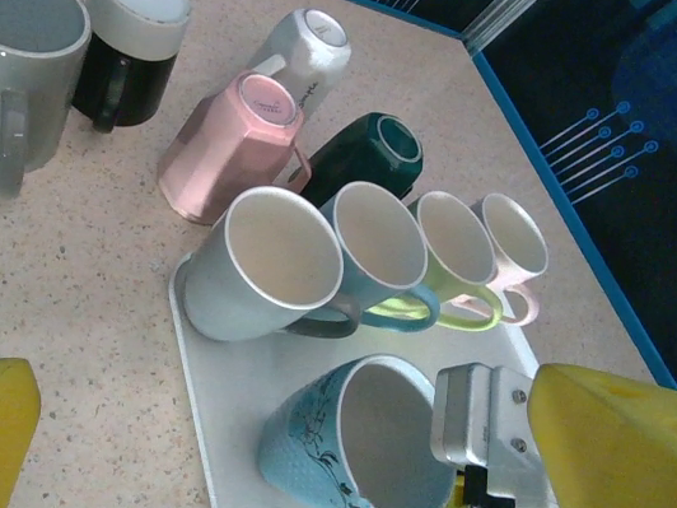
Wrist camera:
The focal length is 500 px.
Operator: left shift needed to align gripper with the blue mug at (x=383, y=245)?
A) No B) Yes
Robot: A)
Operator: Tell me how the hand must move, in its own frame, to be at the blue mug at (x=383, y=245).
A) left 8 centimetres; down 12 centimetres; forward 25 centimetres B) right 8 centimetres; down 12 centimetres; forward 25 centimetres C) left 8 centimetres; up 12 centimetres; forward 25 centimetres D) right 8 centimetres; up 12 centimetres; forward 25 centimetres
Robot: B)
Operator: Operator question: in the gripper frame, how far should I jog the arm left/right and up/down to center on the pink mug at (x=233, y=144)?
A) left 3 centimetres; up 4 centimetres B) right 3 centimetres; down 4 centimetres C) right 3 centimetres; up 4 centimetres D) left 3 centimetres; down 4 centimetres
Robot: D)
